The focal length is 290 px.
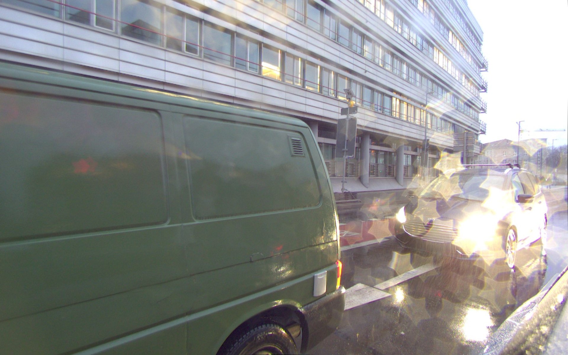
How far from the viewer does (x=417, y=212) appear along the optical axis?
17.3 feet

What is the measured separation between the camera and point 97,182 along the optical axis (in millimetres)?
1190

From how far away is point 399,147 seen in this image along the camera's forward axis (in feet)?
83.8

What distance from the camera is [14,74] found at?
1.07m

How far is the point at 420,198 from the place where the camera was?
19.0 feet

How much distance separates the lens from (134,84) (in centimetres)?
139

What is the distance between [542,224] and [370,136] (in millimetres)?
17460

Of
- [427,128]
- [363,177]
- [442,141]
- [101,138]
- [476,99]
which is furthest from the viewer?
[476,99]

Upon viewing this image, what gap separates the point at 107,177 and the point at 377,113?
21704 mm

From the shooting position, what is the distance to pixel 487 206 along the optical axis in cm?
497

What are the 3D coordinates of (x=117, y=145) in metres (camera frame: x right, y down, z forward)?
(-0.65, -0.11, 1.17)

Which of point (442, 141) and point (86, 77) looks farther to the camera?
point (442, 141)

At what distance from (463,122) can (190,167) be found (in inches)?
1650

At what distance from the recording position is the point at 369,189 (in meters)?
21.1

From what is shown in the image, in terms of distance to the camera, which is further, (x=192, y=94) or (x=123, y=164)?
(x=192, y=94)

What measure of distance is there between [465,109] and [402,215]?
38.3m

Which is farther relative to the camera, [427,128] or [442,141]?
[442,141]

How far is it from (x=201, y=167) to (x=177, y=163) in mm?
111

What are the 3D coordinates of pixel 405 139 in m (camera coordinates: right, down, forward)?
(10.87, -2.86, 25.47)

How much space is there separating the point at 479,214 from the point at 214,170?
4956mm

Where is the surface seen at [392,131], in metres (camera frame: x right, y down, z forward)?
(8.72, -3.22, 22.88)

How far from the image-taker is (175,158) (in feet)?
4.69

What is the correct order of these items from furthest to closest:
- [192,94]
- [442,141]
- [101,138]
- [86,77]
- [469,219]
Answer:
[442,141]
[469,219]
[192,94]
[86,77]
[101,138]
